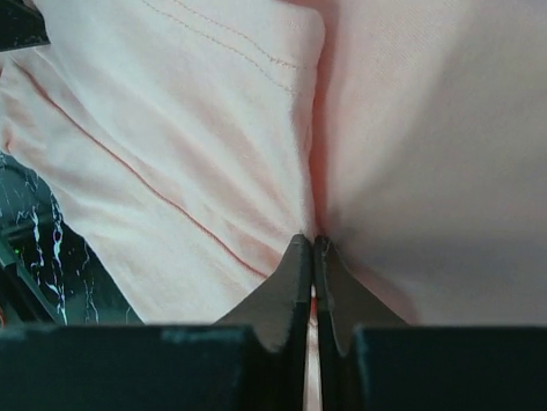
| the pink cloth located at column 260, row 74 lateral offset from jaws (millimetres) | 15 left |
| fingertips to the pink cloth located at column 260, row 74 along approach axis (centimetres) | 3.2 |
